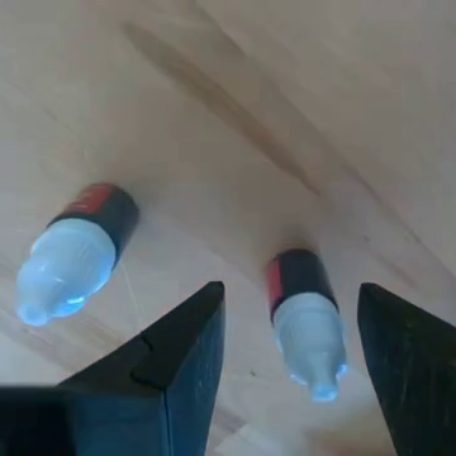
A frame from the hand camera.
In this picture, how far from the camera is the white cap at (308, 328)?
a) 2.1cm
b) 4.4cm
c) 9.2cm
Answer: c
